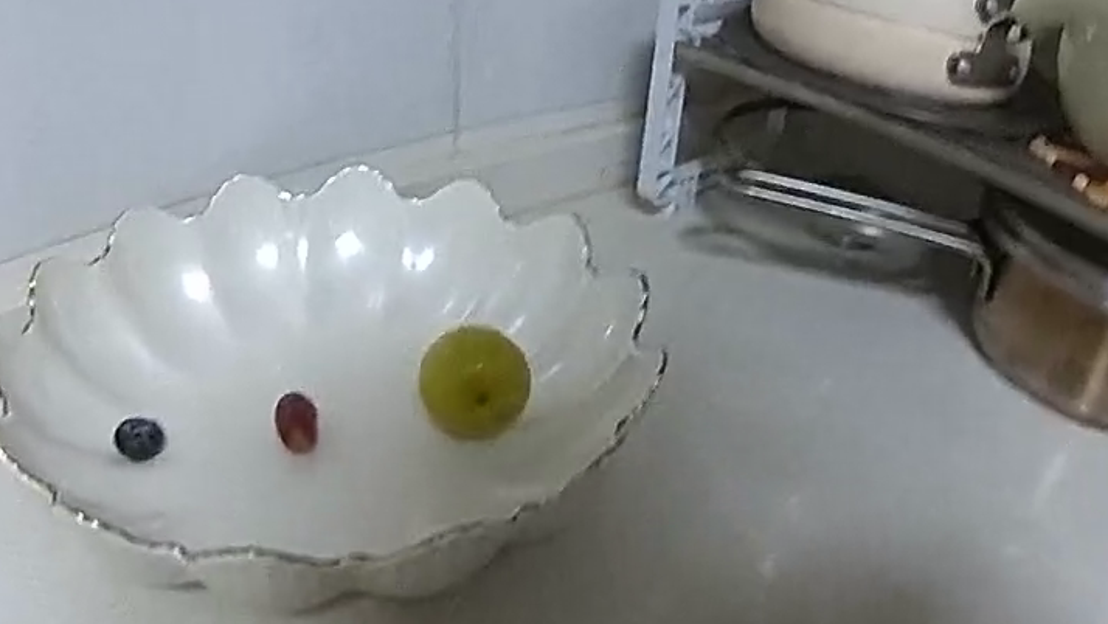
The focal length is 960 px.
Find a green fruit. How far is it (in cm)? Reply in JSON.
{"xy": [477, 381], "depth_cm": 39.8}
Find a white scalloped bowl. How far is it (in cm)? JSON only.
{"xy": [124, 350], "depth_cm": 43.6}
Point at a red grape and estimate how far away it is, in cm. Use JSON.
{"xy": [298, 419], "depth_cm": 40.6}
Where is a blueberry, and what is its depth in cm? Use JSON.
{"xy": [140, 440], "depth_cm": 39.5}
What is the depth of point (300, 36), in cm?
46.6
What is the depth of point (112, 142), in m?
0.436
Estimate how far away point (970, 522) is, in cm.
40.3
